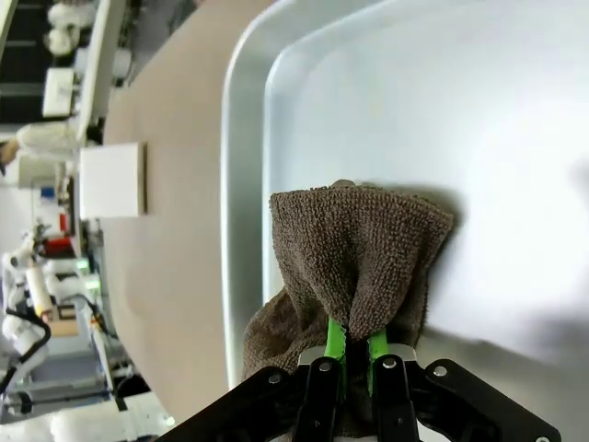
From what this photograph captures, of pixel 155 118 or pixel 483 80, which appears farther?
pixel 155 118

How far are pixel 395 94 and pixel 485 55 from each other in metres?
0.048

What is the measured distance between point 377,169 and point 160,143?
32.5 centimetres

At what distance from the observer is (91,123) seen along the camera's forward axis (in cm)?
136.9

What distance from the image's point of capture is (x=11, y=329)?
732mm

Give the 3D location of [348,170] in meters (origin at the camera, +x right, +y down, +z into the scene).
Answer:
(0.030, -0.031, 0.169)

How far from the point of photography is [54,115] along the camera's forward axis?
3.921m

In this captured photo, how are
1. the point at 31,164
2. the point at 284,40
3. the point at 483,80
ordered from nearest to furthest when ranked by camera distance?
the point at 483,80 < the point at 284,40 < the point at 31,164

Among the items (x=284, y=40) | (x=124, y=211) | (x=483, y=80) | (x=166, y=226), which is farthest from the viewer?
(x=124, y=211)

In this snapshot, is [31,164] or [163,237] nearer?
[163,237]

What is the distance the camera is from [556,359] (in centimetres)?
9.2

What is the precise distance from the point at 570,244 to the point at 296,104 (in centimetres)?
16.4

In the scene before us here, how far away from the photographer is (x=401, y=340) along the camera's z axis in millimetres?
132

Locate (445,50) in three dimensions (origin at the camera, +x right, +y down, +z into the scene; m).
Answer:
(0.067, -0.078, 0.119)

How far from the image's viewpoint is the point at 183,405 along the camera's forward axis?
415mm

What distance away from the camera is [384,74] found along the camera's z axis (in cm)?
14.6

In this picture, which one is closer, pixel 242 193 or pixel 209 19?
pixel 242 193

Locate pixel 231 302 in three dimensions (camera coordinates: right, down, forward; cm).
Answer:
(-4.1, 5.0, 22.9)

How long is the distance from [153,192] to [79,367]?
557.5 cm

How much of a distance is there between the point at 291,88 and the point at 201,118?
13.3 cm

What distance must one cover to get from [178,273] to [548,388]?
1.167ft

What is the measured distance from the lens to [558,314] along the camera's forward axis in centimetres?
9.2

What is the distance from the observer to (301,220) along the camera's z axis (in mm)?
136
